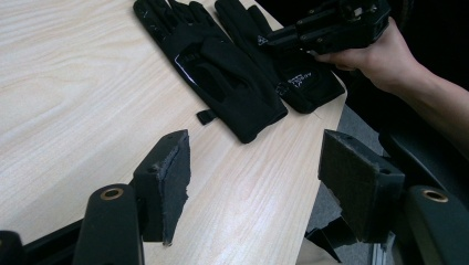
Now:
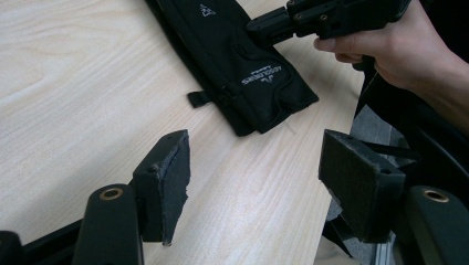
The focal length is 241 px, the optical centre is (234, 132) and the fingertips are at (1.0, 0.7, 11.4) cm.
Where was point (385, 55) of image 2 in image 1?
[365, 68]
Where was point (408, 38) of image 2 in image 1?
[381, 56]
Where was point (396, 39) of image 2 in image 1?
[372, 56]
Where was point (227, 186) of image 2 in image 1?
[219, 192]
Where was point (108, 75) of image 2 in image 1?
[116, 97]
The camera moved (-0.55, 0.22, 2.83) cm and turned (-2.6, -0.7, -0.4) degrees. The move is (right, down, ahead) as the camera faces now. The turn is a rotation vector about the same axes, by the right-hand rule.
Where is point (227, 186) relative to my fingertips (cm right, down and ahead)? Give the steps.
In image 1: (219, 192)
Lens distortion: small
Without the rotation = (219, 192) rotated by (2.6, 0.7, 0.4) degrees = (222, 180)
Parallax in y = 180 − 186 = -6 px, too small to triangulate
Estimated depth ≈ 17.9 cm
Right of the camera = (x − centre x) × depth / focal length = (227 − 234) × 17.9 / 241 = -0.5 cm
Down from the camera = (y − centre y) × depth / focal length = (186 − 132) × 17.9 / 241 = 4.0 cm
Offset = (right, down, depth) − fingertips = (-0.5, 4.0, 17.9) − (1.0, 0.7, 11.4) = (-1.5, 3.3, 6.5) cm
Between the fingers? no
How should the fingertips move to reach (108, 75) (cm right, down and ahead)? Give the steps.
In image 1: (116, 97)
Lens distortion: small
Without the rotation = (116, 97) rotated by (2.6, 0.7, 0.4) degrees = (119, 85)
Parallax in x = 119 − 108 = 11 px
Pixels from centre = 119 − 234 = -115 px
Depth = (focal length × move right − pixels from centre × move ahead) / parallax = (241 × (-0.55) − (-115) × 2.83) / 11 = (-132.55 − (-325.45)) / 11 = 192.9 / 11 = 17.5 cm
Right of the camera = (x − centre x) × depth / focal length = (108 − 234) × 17.5 / 241 = -9.1 cm
Down from the camera = (y − centre y) × depth / focal length = (75 − 132) × 17.5 / 241 = -4.1 cm
Offset = (right, down, depth) − fingertips = (-9.1, -4.1, 17.5) − (1.0, 0.7, 11.4) = (-10.1, -4.8, 6.1) cm
Between the fingers? no
